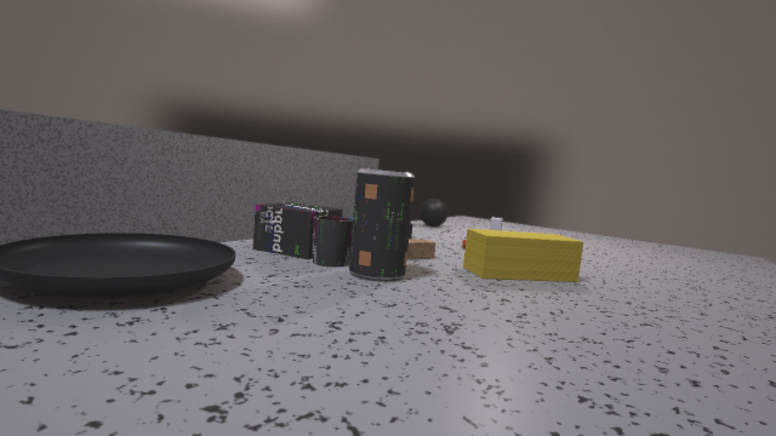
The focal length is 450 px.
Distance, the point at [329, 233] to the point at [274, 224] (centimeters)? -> 9.5cm
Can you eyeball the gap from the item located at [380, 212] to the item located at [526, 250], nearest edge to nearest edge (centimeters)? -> 10.1cm
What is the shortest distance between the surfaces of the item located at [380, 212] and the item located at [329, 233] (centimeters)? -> 1.4cm
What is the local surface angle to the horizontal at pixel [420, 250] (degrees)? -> 90 degrees
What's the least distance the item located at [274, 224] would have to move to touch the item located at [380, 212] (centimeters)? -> 6.8cm
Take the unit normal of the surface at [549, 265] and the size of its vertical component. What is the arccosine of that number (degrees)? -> 90 degrees
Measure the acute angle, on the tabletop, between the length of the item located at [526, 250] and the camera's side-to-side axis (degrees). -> 13 degrees
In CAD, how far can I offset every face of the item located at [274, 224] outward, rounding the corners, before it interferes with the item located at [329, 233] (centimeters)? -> 0.5cm
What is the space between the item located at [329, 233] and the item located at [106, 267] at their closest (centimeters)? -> 10.5cm
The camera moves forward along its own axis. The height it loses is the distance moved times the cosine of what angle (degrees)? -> 84 degrees
